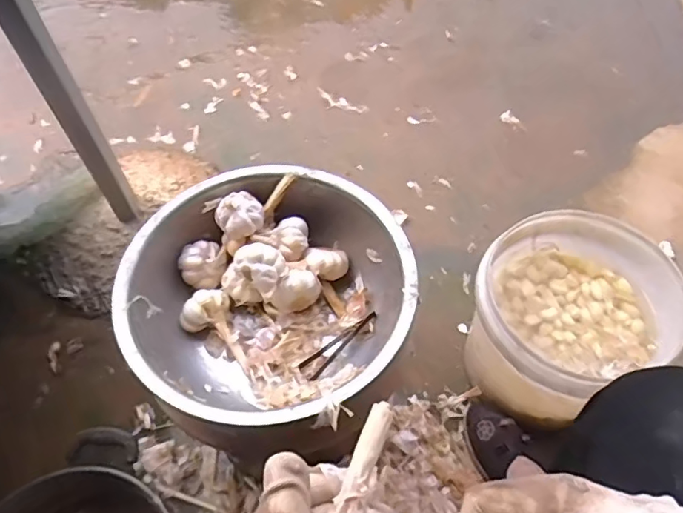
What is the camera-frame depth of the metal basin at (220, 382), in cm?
59.9
